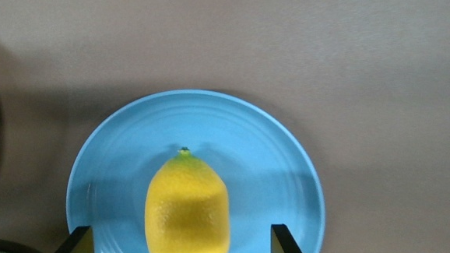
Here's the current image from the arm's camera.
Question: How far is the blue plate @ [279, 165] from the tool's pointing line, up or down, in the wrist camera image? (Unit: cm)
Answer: up 1.8 centimetres

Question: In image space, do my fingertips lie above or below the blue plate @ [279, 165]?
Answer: below

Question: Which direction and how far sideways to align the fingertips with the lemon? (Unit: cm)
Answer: right 0.1 centimetres

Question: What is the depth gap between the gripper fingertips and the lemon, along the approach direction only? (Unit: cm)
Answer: about 2.1 centimetres

